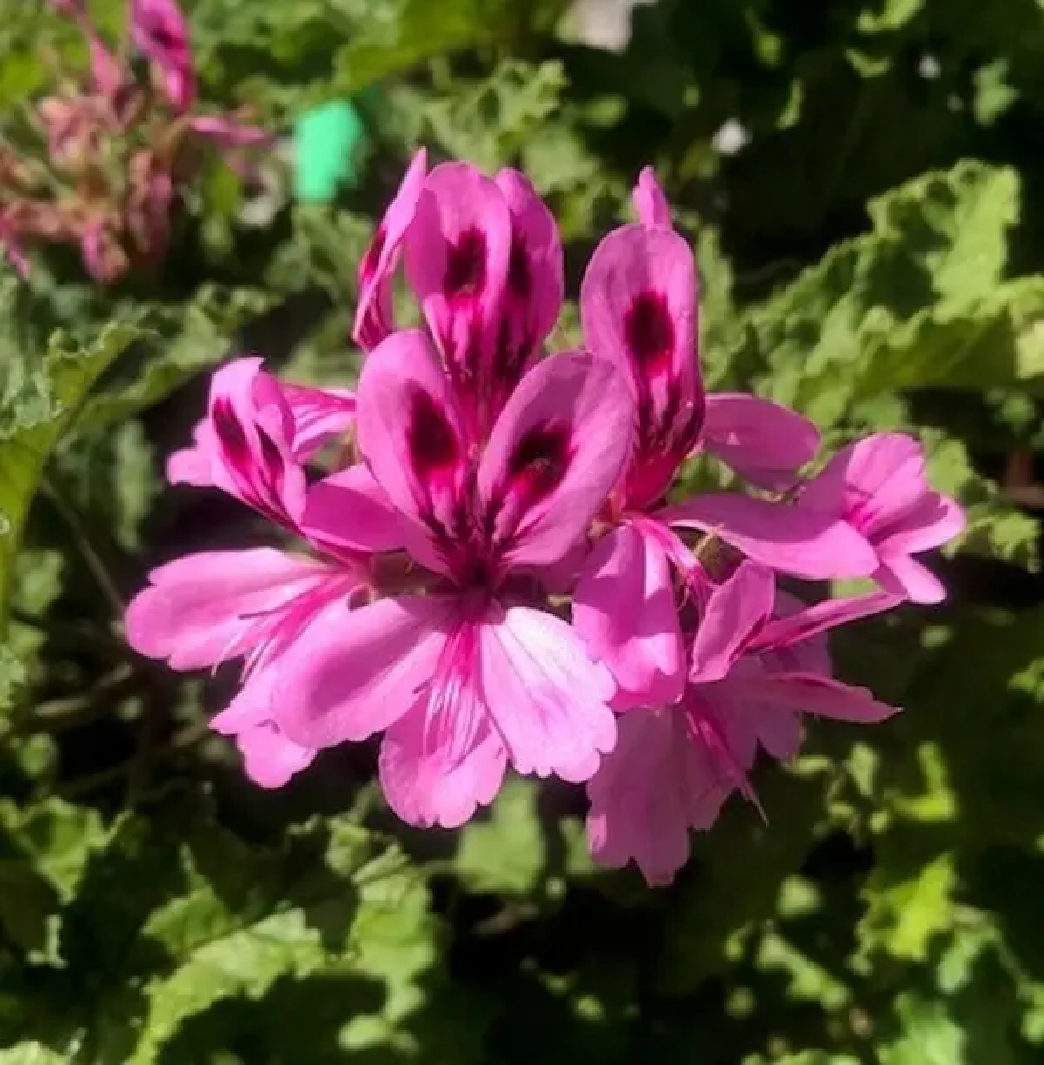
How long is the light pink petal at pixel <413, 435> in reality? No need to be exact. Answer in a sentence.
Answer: At its longest, the light pink petal at pixel <413, 435> measures roughly 2 cm.
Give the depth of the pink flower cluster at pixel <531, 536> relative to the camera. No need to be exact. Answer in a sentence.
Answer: From where the picture was taken, the pink flower cluster at pixel <531, 536> is about 26 cm away.
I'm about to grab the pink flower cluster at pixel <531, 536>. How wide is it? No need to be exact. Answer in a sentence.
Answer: Measured across, the pink flower cluster at pixel <531, 536> comes to 7 cm.
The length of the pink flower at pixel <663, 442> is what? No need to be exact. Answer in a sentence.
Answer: Based on the photo, the length of the pink flower at pixel <663, 442> is estimated at 5 cm.
